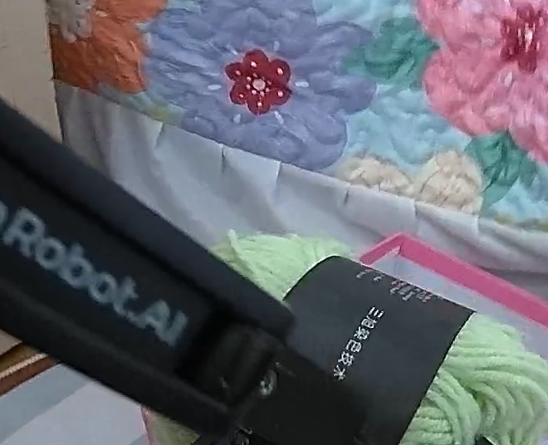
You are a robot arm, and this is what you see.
lens-to-yarn ball located at (447, 419) distance: 0.118m
distance to the pink box located at (506, 295) minus distance to pixel (300, 379): 0.209m
3D dist pixel (413, 75) to the pink box located at (506, 295): 0.166m
viewer distance to pixel (167, 168): 0.476m
